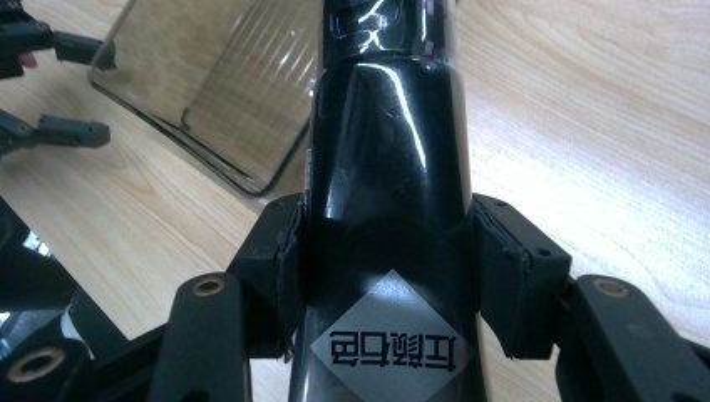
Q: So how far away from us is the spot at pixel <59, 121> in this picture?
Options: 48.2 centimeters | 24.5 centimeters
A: 24.5 centimeters
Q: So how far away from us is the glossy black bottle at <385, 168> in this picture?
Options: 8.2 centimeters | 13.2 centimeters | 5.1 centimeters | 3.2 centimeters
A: 8.2 centimeters
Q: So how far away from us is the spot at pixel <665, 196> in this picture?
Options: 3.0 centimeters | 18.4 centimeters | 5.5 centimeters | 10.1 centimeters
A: 18.4 centimeters
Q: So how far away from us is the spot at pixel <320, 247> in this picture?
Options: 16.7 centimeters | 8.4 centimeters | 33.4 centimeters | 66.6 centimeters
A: 8.4 centimeters
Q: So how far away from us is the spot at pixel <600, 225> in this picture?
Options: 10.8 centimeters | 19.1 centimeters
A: 19.1 centimeters
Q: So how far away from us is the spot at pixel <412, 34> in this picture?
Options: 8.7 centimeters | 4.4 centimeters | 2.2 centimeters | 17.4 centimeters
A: 8.7 centimeters
